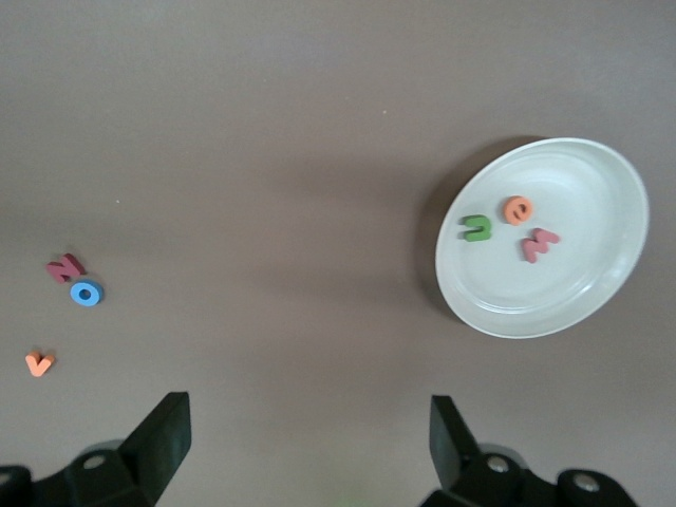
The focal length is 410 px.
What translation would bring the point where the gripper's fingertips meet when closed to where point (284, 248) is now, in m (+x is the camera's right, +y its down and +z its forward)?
(-0.041, -0.066, 0.218)

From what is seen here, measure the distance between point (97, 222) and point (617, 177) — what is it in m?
0.46

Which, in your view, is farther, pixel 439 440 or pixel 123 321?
pixel 123 321

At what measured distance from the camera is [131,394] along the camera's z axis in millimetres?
436

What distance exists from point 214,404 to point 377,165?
311mm

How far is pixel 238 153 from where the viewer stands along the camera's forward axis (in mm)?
345

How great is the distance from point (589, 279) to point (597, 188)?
0.09 meters

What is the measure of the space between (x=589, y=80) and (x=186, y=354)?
0.45 meters

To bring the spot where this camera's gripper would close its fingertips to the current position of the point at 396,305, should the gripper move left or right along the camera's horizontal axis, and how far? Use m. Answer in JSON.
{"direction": "right", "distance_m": 0.068}

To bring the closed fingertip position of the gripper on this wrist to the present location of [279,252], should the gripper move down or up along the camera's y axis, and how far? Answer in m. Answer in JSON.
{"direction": "up", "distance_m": 0.062}

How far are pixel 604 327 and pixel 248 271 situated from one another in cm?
38.8

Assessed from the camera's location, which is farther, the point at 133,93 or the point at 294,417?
the point at 294,417

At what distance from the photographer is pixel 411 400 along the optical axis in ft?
1.54

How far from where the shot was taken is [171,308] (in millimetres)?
398

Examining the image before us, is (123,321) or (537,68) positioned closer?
(537,68)

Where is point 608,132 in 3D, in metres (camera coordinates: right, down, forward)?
(0.239, -0.110, 0.361)

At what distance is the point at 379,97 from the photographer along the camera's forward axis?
0.34m

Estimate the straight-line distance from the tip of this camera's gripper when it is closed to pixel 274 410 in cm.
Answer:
32.3

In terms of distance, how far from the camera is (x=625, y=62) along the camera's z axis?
1.114 feet

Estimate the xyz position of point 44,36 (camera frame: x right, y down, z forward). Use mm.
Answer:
(-219, -162, 301)

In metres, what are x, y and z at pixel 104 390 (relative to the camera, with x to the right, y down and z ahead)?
(-0.252, 0.144, 0.431)

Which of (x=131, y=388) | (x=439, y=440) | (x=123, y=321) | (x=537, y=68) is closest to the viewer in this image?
(x=439, y=440)

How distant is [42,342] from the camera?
402mm

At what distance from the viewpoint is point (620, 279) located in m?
0.40

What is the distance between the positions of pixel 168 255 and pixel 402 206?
220 mm

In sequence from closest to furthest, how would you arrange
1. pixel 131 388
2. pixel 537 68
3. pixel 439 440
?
pixel 439 440 < pixel 537 68 < pixel 131 388

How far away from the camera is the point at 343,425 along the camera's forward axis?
18.73 inches
